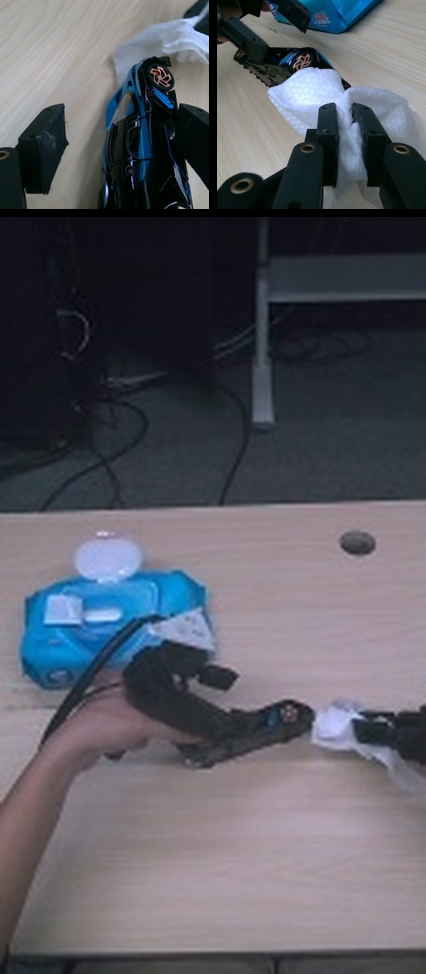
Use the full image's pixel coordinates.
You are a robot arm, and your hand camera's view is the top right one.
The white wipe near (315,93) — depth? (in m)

Its depth is about 0.115 meters.

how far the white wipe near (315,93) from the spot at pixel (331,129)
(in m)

Around 0.043 meters, point to point.

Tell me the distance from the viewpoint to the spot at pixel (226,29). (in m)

Approximately 0.164 meters.

